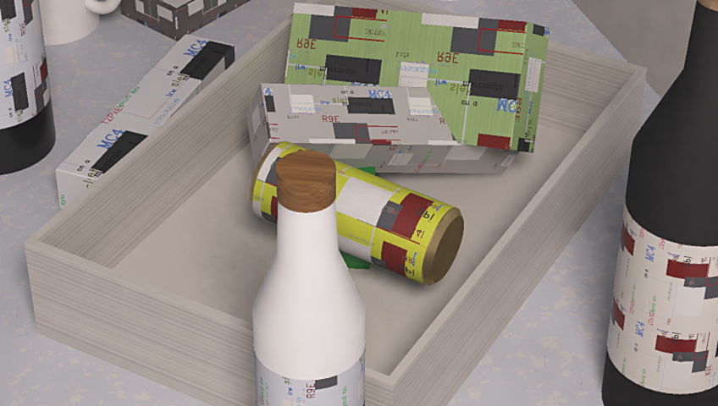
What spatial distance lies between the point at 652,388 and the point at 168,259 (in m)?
0.347

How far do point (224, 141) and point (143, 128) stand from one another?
59 millimetres

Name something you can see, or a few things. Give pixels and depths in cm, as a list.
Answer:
- box [434, 56]: 116.8 cm
- bottle [308, 298]: 85.6 cm

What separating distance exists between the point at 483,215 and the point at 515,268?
0.116 m

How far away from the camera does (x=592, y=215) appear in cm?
118.2

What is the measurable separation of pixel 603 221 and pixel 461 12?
0.300 m

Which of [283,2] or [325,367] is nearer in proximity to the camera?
[325,367]

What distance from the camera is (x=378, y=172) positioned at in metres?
1.217

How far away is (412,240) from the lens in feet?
3.406

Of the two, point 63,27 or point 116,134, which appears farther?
point 63,27

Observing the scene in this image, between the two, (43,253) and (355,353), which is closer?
(355,353)

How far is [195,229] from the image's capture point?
116.2cm

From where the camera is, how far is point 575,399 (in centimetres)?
103.2

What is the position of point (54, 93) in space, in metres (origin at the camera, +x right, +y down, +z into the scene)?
(-0.237, -0.086, 1.305)

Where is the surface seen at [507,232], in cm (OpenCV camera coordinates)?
(9.3, 1.8, 104.4)

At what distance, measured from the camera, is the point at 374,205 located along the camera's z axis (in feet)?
3.447

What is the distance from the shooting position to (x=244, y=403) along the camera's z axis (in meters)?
1.010

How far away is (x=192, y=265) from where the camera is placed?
1131mm
